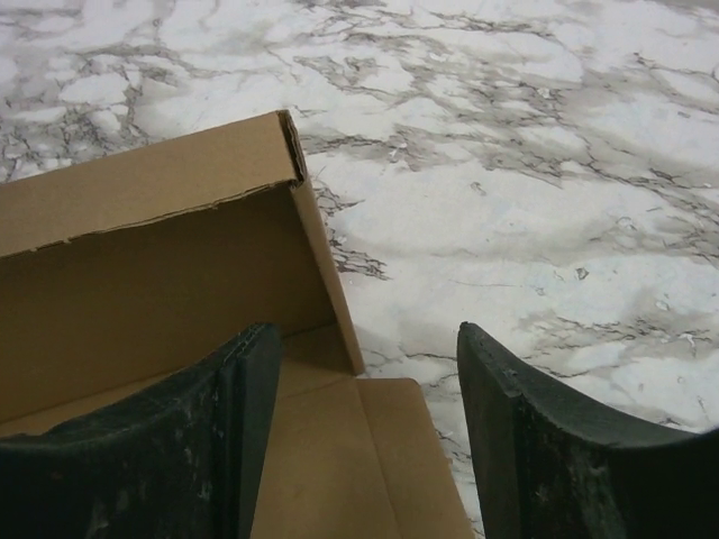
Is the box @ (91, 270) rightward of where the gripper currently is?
no

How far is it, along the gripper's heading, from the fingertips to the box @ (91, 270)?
roughly 14mm

